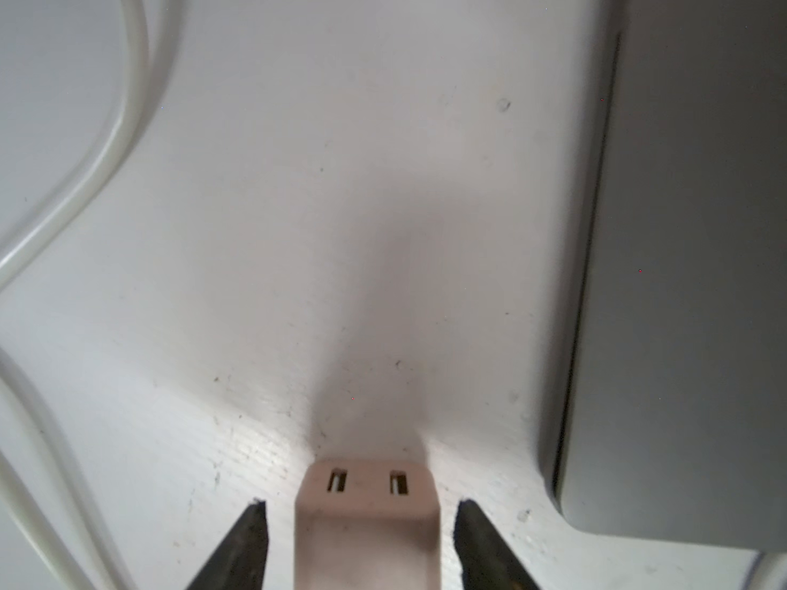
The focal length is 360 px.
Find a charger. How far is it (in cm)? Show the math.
Position in the image: (367, 507)
Edges: (295, 550), (439, 550)
Apparent size = 439 − 295 = 144 px
True size ≈ 3.9 cm
Depth = focal length × true size / apparent size = 360 × 3.9 / 144 = 9.8 cm
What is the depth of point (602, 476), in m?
0.10
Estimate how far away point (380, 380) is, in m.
0.11
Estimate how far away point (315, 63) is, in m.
0.10
